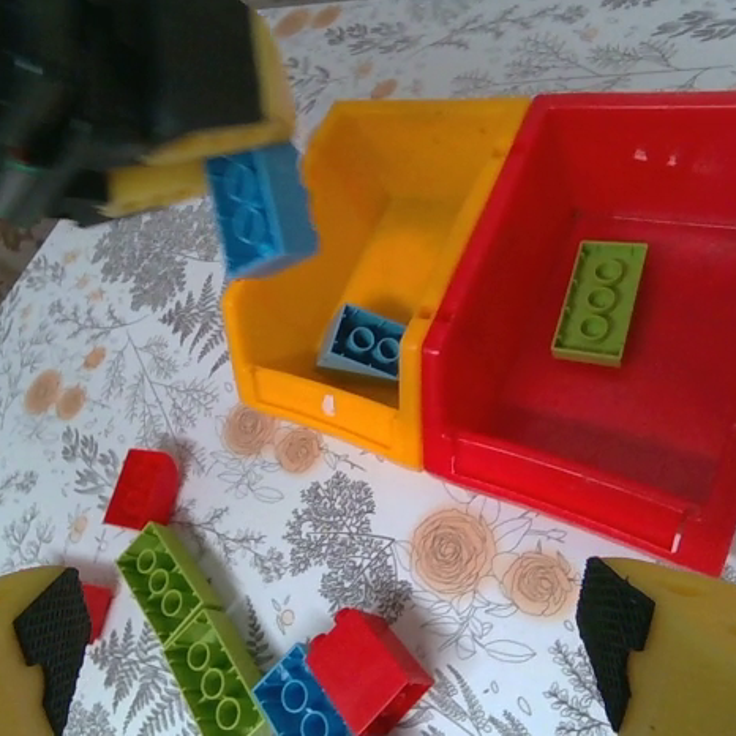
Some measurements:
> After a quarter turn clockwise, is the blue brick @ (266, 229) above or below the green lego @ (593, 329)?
above
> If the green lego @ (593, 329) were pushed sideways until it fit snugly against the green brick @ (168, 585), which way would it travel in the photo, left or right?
left
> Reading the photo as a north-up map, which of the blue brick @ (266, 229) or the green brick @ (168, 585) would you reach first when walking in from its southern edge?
the green brick
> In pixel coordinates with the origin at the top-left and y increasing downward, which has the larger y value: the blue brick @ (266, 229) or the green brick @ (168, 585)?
the green brick
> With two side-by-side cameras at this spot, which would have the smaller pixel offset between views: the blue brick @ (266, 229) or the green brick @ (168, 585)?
the green brick
